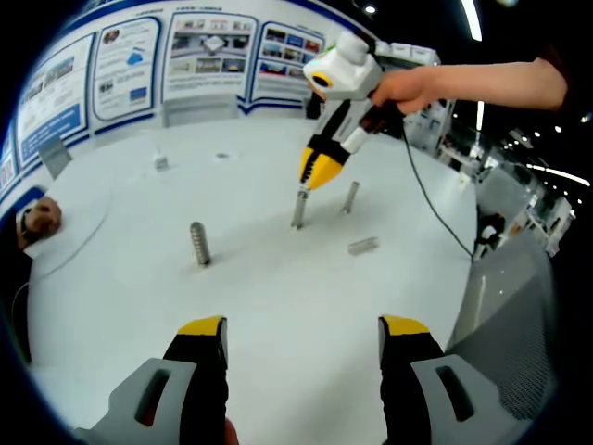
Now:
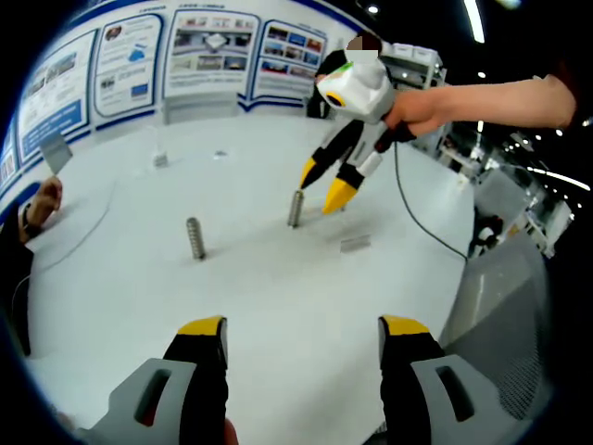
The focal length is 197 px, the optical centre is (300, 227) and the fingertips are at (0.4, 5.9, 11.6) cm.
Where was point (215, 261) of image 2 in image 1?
[219, 267]
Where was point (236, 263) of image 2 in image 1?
[241, 268]
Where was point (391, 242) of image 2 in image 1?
[396, 242]
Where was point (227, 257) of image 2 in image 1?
[232, 262]
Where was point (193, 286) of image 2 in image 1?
[197, 293]
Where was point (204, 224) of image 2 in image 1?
[208, 229]
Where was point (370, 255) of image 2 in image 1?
[375, 256]
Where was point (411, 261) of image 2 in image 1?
[417, 262]
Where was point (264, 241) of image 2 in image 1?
[268, 244]
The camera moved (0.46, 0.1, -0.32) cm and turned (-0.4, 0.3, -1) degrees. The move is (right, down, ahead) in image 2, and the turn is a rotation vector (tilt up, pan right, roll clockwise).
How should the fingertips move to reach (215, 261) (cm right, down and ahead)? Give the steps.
In image 1: (219, 267)
Lens distortion: small
Corrected for the turn = (219, 267) rotated by (0.4, -0.3, 1) degrees = (217, 264)
Shift in y = 264 - 261 = 3 px, too small to triangulate
Depth by eye ≈ 21.9 cm
Right of the camera ≈ -10.2 cm
Down from the camera ≈ 4.2 cm
From the fingertips = (right, down, depth) - fingertips = (-10.2, 4.2, 21.9) - (0.4, 5.9, 11.6) = (-10.6, -1.7, 10.3) cm
Is that point where the fingertips would close? no
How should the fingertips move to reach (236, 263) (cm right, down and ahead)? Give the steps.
In image 1: (241, 268)
Lens distortion: small
Corrected for the turn = (241, 268) rotated by (0.4, -0.3, 1) degrees = (239, 266)
Shift in x = 239 - 236 = 3 px, too small to triangulate
Depth by eye ≈ 22.4 cm
Right of the camera ≈ -7.6 cm
Down from the camera ≈ 4.4 cm
From the fingertips = (right, down, depth) - fingertips = (-7.6, 4.4, 22.4) - (0.4, 5.9, 11.6) = (-8.0, -1.5, 10.8) cm
Is that point where the fingertips would close? no
